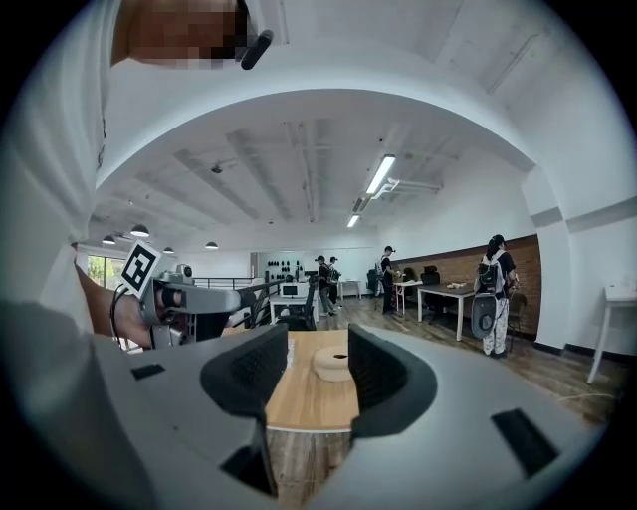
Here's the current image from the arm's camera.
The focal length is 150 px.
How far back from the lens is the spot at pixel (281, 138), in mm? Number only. 2340
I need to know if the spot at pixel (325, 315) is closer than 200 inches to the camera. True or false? true
